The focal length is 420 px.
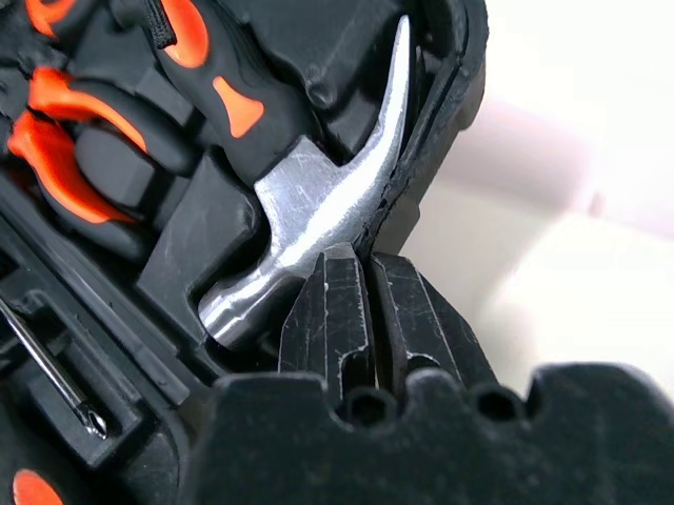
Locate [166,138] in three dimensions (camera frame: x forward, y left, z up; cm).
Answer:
(14.9, 5.9, 4.0)

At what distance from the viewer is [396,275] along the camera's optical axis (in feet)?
0.28

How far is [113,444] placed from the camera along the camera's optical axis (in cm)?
13.6

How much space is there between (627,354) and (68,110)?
0.22 meters

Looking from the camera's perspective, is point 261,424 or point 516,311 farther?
point 516,311

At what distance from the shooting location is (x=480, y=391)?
6.2 centimetres

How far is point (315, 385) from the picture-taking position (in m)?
0.06

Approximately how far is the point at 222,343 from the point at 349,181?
0.215ft

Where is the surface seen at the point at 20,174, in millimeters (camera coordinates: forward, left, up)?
(161, 122, 30)

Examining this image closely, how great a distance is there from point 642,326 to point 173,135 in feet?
0.59

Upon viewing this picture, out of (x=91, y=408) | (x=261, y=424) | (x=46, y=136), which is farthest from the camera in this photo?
(x=46, y=136)

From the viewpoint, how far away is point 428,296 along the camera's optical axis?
0.08m

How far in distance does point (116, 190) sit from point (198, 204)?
37mm

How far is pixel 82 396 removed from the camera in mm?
137

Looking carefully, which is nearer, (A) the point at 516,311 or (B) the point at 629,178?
(A) the point at 516,311

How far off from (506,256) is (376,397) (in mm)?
120

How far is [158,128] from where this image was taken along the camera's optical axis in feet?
0.49

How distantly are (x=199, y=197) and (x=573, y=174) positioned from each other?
0.530 ft

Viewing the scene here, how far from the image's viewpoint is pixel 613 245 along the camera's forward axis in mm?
162

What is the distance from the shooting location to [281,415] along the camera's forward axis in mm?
56

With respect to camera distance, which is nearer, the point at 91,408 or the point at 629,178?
the point at 91,408

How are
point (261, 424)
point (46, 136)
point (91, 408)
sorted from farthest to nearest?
point (46, 136), point (91, 408), point (261, 424)

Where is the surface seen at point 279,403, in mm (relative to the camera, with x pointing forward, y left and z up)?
(57, 7, -21)
